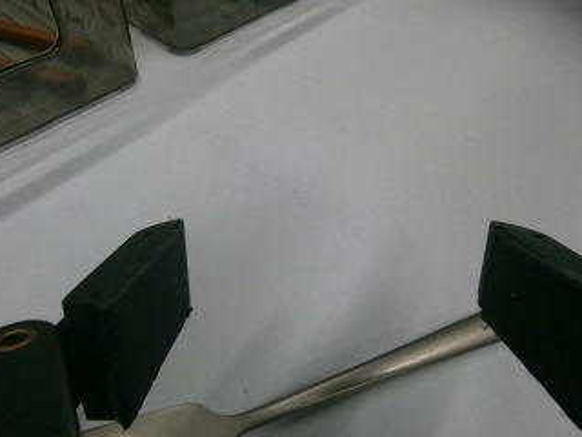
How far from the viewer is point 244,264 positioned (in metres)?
0.151

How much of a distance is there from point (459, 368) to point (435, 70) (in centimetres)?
18.9

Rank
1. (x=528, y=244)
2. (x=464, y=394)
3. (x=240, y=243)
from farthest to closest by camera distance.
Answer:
(x=240, y=243) > (x=464, y=394) > (x=528, y=244)

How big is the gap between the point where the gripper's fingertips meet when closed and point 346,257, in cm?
4.7

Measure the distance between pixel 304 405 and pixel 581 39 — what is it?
349 millimetres

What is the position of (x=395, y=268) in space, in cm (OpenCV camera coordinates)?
(4.2, 2.0, 15.8)

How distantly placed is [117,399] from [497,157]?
0.207 meters

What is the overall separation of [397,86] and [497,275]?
0.175 metres

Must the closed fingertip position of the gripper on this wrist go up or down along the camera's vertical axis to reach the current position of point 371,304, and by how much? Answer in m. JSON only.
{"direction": "down", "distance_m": 0.025}

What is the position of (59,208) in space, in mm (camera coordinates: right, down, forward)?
(-91, -4, 156)

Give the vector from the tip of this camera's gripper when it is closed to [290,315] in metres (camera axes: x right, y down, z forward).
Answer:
(-0.013, 0.027, 0.028)

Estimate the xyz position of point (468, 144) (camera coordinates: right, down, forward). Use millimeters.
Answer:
(96, -40, 210)

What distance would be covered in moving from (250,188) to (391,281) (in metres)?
0.072

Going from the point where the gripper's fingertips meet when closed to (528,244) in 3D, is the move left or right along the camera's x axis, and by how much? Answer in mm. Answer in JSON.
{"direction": "right", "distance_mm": 36}

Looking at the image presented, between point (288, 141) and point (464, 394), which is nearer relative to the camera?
point (464, 394)

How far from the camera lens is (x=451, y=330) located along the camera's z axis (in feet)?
0.462

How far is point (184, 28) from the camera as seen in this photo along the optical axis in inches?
8.43

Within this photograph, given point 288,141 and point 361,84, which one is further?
point 361,84

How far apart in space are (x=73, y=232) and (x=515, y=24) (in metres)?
0.340

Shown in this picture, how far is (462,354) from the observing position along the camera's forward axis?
139 millimetres

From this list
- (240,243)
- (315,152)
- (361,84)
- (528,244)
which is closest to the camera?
(528,244)

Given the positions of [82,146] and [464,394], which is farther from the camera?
[82,146]

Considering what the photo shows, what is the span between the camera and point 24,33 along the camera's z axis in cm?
20.6

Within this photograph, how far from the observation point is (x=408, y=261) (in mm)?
161

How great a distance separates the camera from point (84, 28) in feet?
0.546

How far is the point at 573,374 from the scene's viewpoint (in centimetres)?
6.6

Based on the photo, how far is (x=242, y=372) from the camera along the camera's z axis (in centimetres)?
12.8
